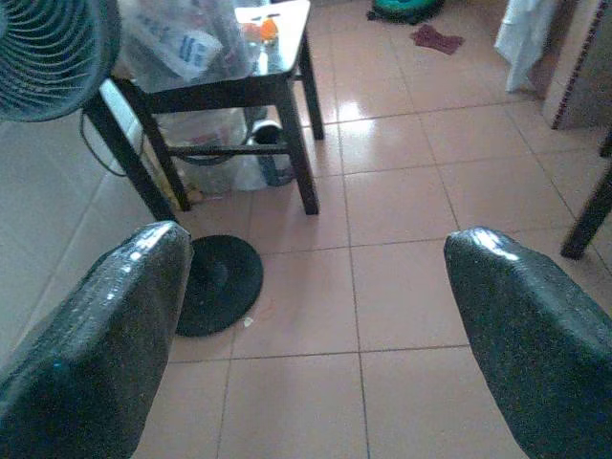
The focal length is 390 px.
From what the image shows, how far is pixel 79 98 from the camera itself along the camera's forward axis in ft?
1.592

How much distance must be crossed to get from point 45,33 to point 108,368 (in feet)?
1.708

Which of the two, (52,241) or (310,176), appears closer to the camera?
(52,241)

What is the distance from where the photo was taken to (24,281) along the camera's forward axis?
2.197 feet

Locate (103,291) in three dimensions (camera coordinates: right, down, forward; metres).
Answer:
(-0.036, 0.012, 0.068)

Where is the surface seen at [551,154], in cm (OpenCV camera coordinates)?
(69.0, -19.7, 110.1)

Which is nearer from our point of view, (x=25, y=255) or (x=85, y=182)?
(x=25, y=255)

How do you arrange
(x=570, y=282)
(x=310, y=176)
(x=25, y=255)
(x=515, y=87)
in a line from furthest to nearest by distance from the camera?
(x=515, y=87) → (x=310, y=176) → (x=25, y=255) → (x=570, y=282)

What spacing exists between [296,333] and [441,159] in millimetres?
672

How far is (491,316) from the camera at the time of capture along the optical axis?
8.0 cm

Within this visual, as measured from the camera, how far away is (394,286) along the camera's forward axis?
901 millimetres

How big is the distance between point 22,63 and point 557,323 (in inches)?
22.95

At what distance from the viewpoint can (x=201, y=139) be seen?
3.294 feet

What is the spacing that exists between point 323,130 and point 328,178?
20.7 cm

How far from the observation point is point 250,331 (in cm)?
88.3

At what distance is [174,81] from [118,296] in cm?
84.1

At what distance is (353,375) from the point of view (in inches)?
31.15

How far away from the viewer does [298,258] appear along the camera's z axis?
0.993 metres

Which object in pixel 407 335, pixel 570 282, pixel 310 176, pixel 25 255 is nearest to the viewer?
pixel 570 282

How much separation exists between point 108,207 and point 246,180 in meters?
0.386

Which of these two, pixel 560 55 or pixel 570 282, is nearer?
pixel 570 282

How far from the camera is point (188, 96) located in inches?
32.76

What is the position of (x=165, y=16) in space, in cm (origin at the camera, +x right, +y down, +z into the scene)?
(-25.7, -37.7, 70.5)
